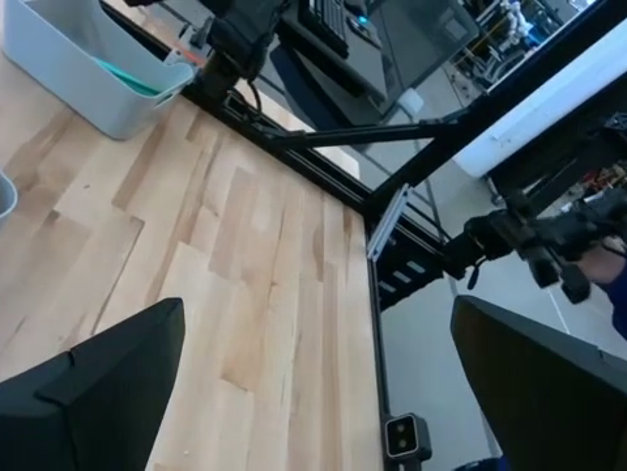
Which of the spot at pixel (453, 72) or the spot at pixel (148, 172) is the shorter distance from the camera? -> the spot at pixel (148, 172)
How far away from the viewer does the spot at pixel (380, 343) sit in m? -> 0.636 m
Which sits further from the lens, the spot at pixel (448, 181) or the spot at pixel (493, 289)? -> the spot at pixel (448, 181)
